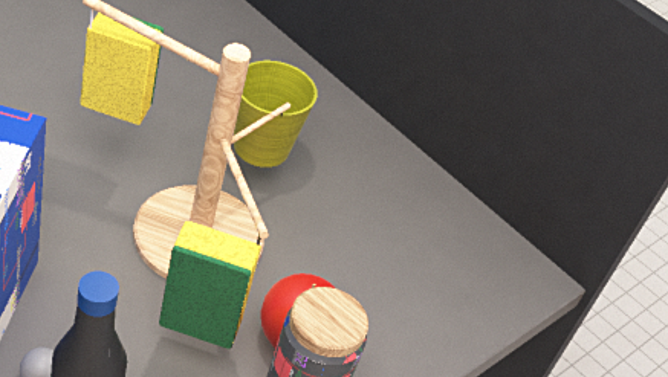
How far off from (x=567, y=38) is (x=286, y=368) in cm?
45.1

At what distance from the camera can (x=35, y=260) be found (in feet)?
3.548

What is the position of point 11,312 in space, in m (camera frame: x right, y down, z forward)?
(-0.310, 0.120, 1.033)

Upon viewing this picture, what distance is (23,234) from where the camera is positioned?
3.261ft

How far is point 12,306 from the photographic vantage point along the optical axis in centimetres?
103.3

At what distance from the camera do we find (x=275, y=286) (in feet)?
3.495

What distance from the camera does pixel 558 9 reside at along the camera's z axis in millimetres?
1130

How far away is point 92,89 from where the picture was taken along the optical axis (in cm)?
105.5

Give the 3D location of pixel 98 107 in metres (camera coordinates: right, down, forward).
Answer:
(-0.233, -0.080, 1.069)

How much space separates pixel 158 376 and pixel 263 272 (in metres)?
0.178

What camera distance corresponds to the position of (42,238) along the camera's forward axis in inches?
43.97

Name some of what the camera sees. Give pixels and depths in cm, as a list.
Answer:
- jar (314,362): 93.4 cm

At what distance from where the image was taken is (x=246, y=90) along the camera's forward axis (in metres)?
1.198
